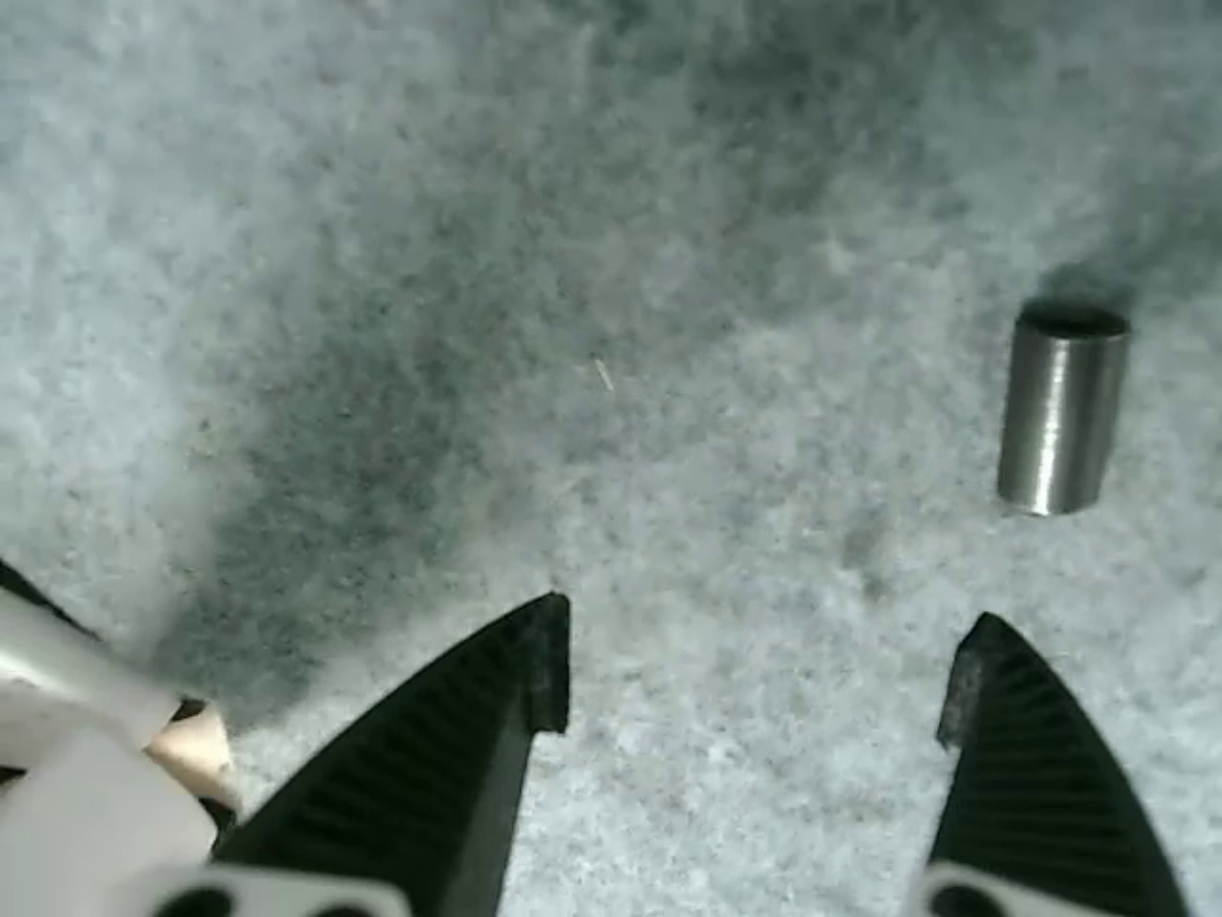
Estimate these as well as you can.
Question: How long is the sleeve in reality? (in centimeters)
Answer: approximately 3.9 centimetres

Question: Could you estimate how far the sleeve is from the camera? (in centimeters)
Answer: approximately 15.1 centimetres

